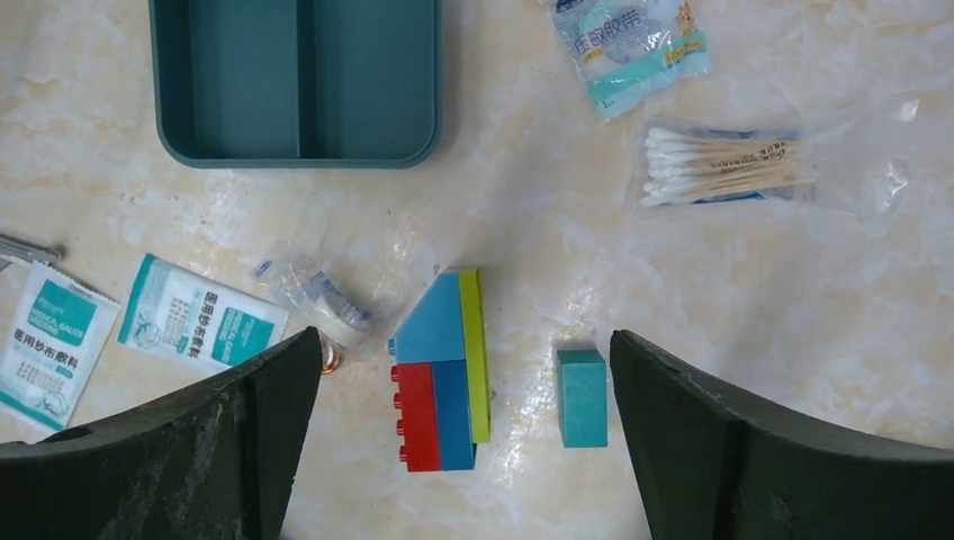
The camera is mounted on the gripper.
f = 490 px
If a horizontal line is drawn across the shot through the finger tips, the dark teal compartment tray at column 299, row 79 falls above it.
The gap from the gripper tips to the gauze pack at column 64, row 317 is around 304 mm.
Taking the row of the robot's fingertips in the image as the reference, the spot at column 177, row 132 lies above it.
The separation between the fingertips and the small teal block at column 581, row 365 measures 139 mm.
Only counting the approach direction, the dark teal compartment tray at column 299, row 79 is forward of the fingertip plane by 175 mm.
